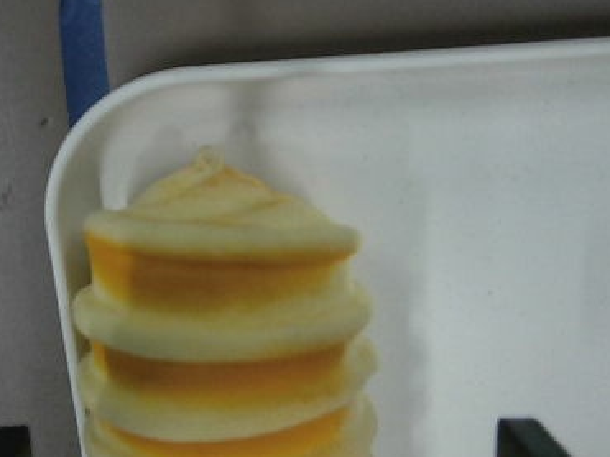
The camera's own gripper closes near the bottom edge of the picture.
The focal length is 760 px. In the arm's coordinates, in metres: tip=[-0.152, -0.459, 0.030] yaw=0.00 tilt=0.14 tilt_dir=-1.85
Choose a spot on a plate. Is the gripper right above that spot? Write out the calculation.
Plate: pixel (530, 188)
Going straight down, the gripper lands at: (258, 439)
Offset right in the picture: about 0.064 m
Offset up in the picture: about 0.045 m
Picture right, in the arm's axes = (cos(yaw), sin(yaw)) = (cos(0.00), sin(0.00)) = (1.000, 0.000)
Picture up, in the arm's axes = (-sin(yaw), cos(yaw)) = (0.000, 1.000)
Move = offset right * picture right + offset up * picture up = 0.064 * (1.000, 0.000) + 0.045 * (0.000, 1.000) = (0.064, 0.045) m
Target = tip + move = (-0.152, -0.459) + (0.064, 0.045) = (-0.088, -0.414) m
Length of the move = sqrt(0.064^2 + 0.045^2) = 0.078 m
Lined up (within 0.02 m)? 0.078 >= 0.02, so no
